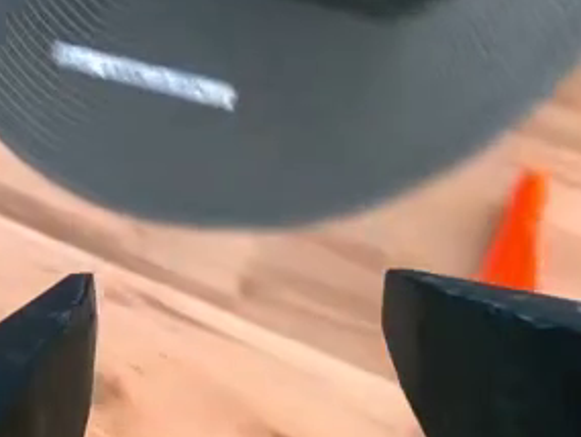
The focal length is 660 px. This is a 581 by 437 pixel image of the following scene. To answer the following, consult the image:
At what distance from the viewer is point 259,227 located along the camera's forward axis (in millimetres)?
315

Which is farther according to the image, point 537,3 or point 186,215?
point 186,215

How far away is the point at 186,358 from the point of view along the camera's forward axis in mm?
327

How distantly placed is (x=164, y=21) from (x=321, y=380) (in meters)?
0.19

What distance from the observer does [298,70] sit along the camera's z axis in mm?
306

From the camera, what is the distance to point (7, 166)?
0.34 meters

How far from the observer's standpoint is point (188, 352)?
0.33 metres

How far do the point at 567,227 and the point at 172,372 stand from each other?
0.19m

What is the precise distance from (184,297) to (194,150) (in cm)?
7.3

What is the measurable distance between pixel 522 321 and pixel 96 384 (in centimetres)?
29.8

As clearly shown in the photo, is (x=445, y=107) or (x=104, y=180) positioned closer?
(x=445, y=107)

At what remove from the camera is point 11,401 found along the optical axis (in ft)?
0.21

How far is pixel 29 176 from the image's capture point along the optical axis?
33.5 centimetres

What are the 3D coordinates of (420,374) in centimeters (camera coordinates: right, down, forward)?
(1.8, 2.2, 9.8)

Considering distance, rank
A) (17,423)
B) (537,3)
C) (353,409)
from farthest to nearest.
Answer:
(353,409) → (537,3) → (17,423)

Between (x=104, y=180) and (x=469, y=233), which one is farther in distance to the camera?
(x=104, y=180)

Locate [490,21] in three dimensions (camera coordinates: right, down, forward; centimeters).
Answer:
(8.2, -8.3, 29.1)

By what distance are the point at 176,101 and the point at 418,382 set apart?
0.801 feet

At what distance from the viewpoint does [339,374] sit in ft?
1.03

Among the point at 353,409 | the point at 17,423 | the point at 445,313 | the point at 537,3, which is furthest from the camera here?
the point at 353,409

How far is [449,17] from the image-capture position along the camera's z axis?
293 millimetres

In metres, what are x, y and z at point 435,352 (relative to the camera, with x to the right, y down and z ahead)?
(0.019, 0.018, 0.093)

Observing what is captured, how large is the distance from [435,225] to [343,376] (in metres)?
0.08
